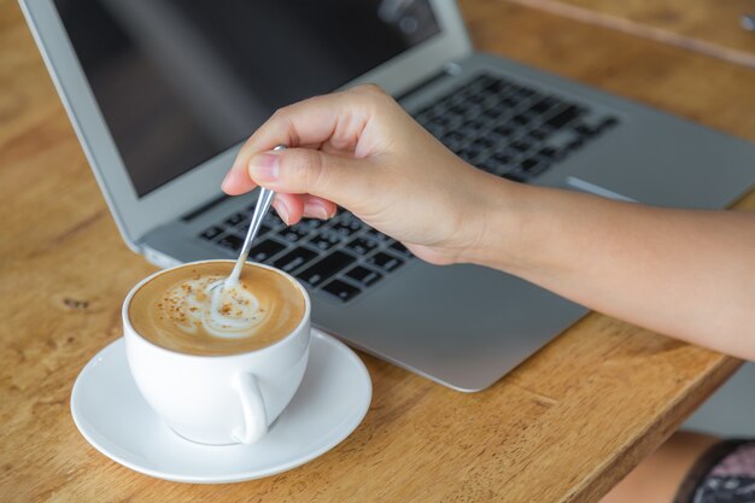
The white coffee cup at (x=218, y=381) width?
~8.5 cm.
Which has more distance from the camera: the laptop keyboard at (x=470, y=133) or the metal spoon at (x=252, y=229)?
The laptop keyboard.
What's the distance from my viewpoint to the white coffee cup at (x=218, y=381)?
~77.1 cm.
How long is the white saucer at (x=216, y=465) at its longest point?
~14.0 cm.
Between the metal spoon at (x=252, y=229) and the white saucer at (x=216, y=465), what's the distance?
~12.2 cm.
